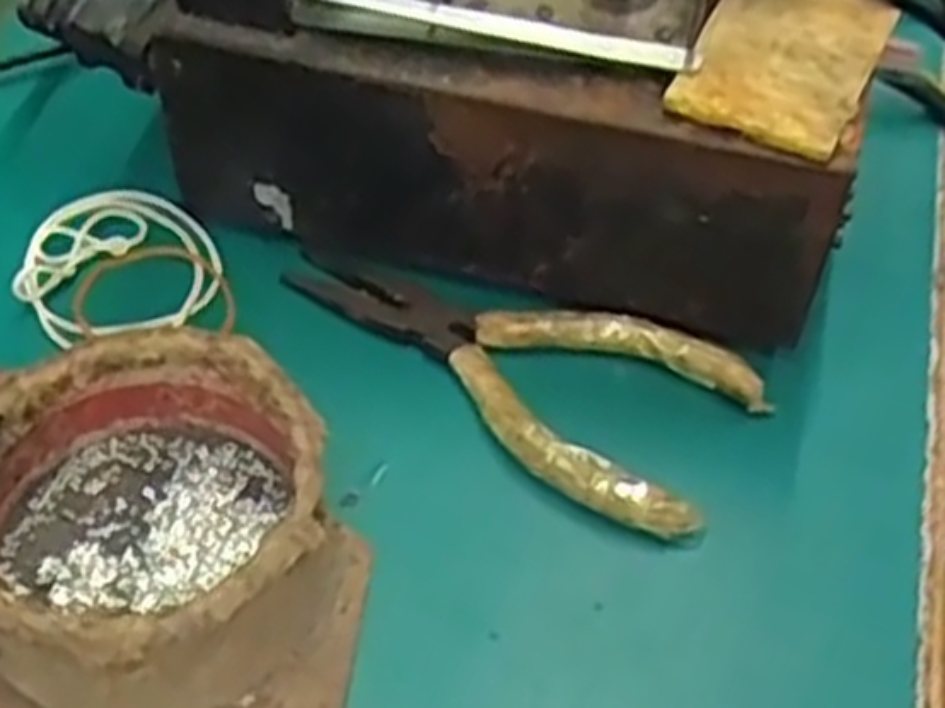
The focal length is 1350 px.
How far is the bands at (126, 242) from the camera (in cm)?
38.1
